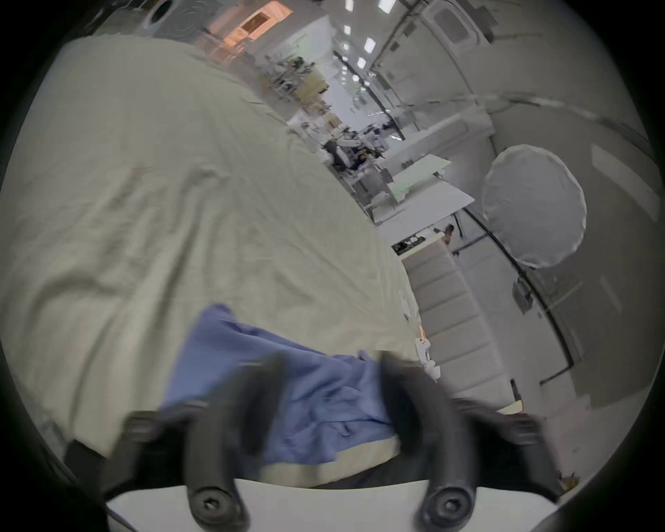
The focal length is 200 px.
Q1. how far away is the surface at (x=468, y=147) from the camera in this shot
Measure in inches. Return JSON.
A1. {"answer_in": 186.7}

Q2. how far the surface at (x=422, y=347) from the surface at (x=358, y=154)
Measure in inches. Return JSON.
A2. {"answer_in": 202.3}

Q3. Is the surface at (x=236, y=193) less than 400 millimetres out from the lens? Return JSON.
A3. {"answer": true}

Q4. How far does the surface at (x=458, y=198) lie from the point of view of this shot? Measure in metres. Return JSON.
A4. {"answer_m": 2.637}

